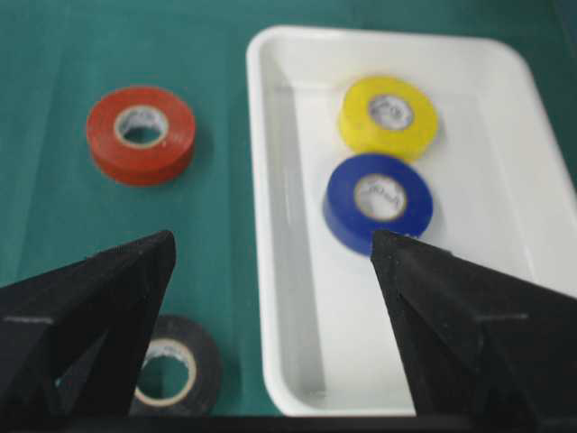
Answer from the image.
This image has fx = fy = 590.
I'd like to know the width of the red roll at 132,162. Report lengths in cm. 7.0 cm
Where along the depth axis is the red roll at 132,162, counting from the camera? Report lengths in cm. 37.8 cm
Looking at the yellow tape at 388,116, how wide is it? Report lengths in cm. 7.1 cm
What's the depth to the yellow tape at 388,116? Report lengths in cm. 44.7 cm
